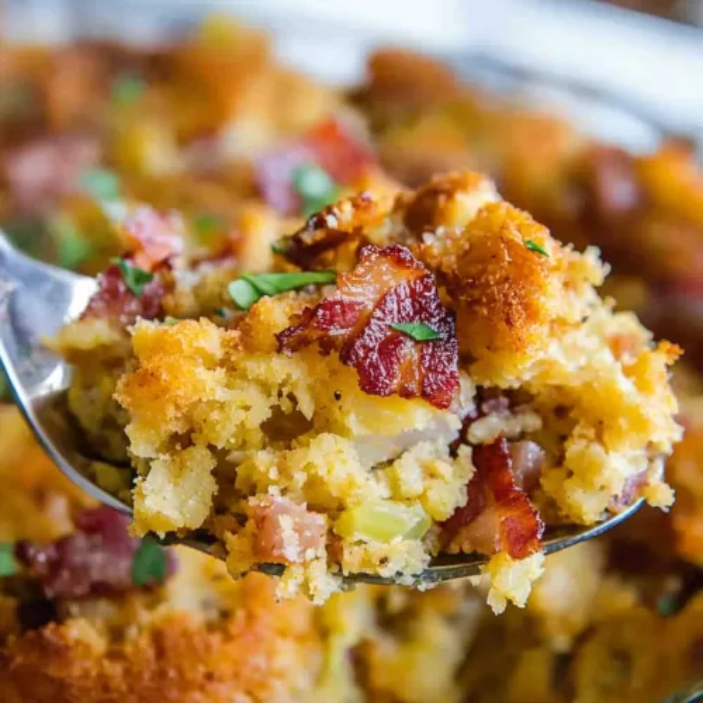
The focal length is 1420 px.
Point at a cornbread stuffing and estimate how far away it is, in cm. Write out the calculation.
Location: (383, 392)
Edge pixels: (75, 392), (669, 392)
Apparent size = 669 - 75 = 594 px
Physical size: about 8.2 cm
Distance from the camera = focal length * physical size / apparent size = 1420 * 8.2 / 594 = 19.6 cm
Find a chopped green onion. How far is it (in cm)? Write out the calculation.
Location: (273, 284)
Edge pixels: (229, 293), (335, 273)
Apparent size = sqrt((335 - 229)^2 + (293 - 273)^2) = 108 px
Physical size: about 1.6 cm
Distance from the camera = focal length * physical size / apparent size = 1420 * 1.6 / 108 = 21.0 cm
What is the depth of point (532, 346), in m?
0.194
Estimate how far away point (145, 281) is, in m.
0.220
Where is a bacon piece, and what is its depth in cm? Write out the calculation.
Location: (374, 333)
Edge pixels: (336, 291), (457, 381)
Apparent size = sqrt((457 - 336)^2 + (381 - 291)^2) = 151 px
Physical size: about 2.0 cm
Distance from the camera = focal length * physical size / apparent size = 1420 * 2.0 / 151 = 18.8 cm
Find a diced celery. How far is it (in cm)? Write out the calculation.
Location: (383, 522)
Edge pixels: (335, 523), (429, 519)
Apparent size = sqrt((429 - 335)^2 + (523 - 519)^2) = 94 px
Physical size: about 1.3 cm
Distance from the camera = focal length * physical size / apparent size = 1420 * 1.3 / 94 = 19.6 cm
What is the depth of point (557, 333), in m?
0.205
